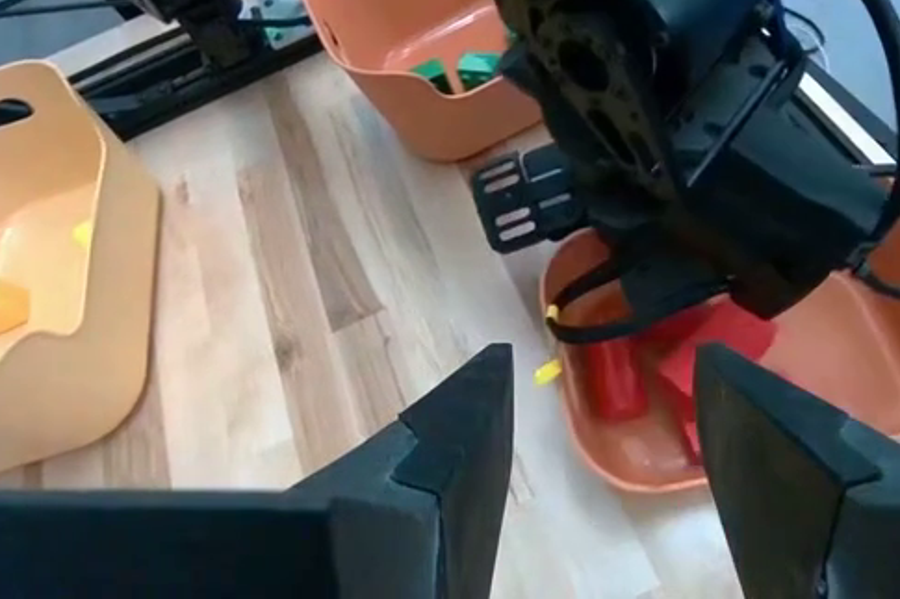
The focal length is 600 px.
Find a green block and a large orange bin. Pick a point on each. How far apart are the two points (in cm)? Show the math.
Green block: pixel (477, 63), depth ~ 48.0 cm
Large orange bin: pixel (47, 217), depth ~ 52.6 cm
Gap in the image plane ~ 40.5 cm
Depth gap = 52.6 - 48.0 = 4.6 cm
Total distance = sqrt(gap in the image plane**2 + depth gap**2) = sqrt(40.5**2 + 4.6**2) = 40.8 cm
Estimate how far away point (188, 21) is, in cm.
50.6
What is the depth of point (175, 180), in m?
0.526
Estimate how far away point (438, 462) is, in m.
0.065
